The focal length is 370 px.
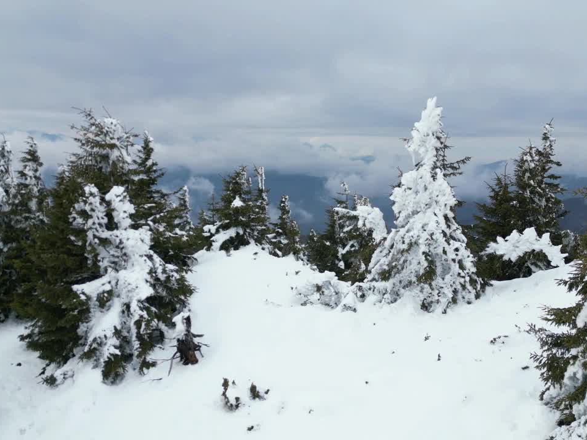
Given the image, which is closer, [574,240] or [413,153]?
[413,153]

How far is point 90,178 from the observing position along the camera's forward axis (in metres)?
14.3

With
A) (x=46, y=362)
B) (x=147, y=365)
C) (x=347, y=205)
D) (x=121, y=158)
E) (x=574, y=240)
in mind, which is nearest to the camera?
(x=147, y=365)

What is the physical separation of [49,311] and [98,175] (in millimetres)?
5789

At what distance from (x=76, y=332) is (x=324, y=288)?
354 inches

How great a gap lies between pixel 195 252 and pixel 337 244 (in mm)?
12683

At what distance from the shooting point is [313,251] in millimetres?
35669

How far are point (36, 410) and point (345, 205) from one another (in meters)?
24.7

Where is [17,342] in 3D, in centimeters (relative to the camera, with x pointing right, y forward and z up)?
(-1120, 1596, -500)

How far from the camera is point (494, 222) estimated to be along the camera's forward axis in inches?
977

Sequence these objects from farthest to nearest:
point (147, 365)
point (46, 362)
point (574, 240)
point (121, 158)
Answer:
point (574, 240) → point (121, 158) → point (46, 362) → point (147, 365)

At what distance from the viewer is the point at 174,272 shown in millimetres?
13779

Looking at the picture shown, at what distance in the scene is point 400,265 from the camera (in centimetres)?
1474

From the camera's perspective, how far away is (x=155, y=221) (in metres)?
16.9

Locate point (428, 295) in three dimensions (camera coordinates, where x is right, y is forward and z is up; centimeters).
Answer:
(529, 1406, -294)

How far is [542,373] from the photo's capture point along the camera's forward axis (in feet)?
22.0

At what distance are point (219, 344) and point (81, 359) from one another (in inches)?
165

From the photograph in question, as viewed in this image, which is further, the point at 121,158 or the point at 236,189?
the point at 236,189

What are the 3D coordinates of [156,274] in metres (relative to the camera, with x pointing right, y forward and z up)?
(-4.64, 13.06, -1.88)

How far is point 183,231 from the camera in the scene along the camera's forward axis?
2154 cm

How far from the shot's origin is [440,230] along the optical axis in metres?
13.9

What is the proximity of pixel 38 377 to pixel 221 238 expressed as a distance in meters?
13.2

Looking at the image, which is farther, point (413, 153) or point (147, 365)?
point (413, 153)
